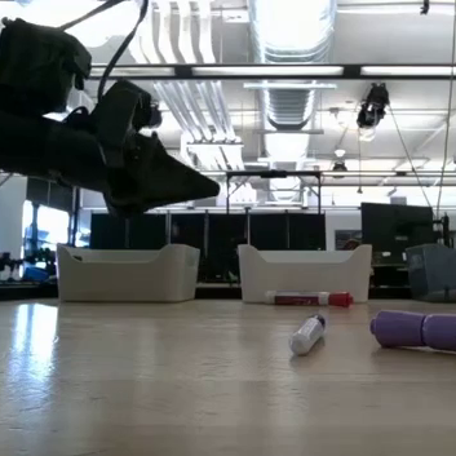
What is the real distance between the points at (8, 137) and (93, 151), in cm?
6.9
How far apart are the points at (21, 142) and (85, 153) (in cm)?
5.2
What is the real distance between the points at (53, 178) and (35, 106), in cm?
7.2
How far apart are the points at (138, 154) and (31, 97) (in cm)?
11.0
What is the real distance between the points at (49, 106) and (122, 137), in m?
0.131
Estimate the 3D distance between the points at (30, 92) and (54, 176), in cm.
7.7
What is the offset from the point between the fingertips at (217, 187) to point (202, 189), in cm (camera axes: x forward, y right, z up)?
-1.3, -1.3, -0.3
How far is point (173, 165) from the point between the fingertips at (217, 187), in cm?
4.7
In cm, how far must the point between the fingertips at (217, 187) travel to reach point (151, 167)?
6.6
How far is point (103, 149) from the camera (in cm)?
31.0
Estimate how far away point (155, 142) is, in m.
0.380
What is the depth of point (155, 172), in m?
0.394
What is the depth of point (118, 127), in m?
0.314
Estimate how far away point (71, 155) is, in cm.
36.8
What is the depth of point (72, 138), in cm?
36.9
